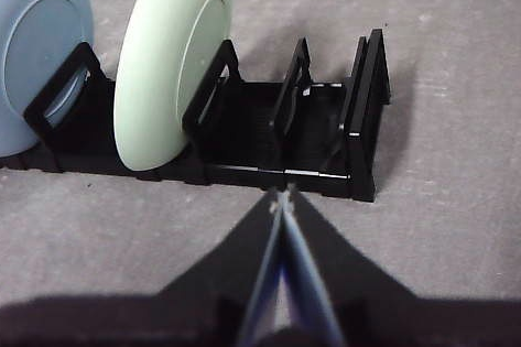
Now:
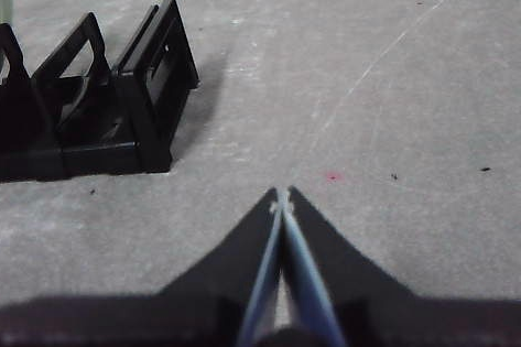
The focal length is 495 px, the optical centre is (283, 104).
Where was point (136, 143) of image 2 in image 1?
[348, 177]
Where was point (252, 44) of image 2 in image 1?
[442, 53]
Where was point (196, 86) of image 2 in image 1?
[389, 102]
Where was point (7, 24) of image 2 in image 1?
[228, 40]
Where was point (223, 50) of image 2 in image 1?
[411, 57]
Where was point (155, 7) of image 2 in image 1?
[365, 42]
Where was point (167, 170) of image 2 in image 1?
[372, 200]
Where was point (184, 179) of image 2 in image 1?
[388, 214]
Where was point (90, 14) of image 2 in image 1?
[303, 41]
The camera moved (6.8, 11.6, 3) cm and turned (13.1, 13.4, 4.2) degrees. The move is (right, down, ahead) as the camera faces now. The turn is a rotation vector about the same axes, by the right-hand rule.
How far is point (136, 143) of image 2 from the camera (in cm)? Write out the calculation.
Same point in image 1: (348, 177)
Lens distortion: small
With the camera's turn undone = (348, 177) rotated by (-13.1, -13.4, -4.2) degrees = (242, 298)
Parallax in y = 298 - 143 = 155 px
Pixels from centre = 298 - 104 = 194 px
Depth = (focal length × move down - pixels from centre × move ahead) / parallax = (495 × 11.6 - 194 × 3) / 155 = (5742 - 582) / 155 = 5160 / 155 = 33.3 cm
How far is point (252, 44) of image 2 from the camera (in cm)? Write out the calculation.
Same point in image 1: (442, 53)
Lens distortion: small
With the camera's turn undone = (442, 53) rotated by (-13.1, -13.4, -4.2) degrees = (321, 160)
Parallax in y = 160 - 44 = 116 px
Pixels from centre = 160 - 104 = 56 px
Depth = (focal length × move down - pixels from centre × move ahead) / parallax = (495 × 11.6 - 56 × 3) / 116 = (5742 - 168) / 116 = 5574 / 116 = 48.1 cm
